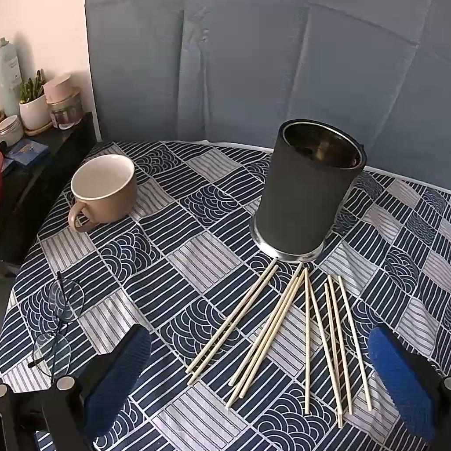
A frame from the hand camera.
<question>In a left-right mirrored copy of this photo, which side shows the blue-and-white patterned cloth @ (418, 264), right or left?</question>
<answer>left</answer>
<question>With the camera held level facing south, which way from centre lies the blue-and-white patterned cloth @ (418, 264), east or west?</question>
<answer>west</answer>
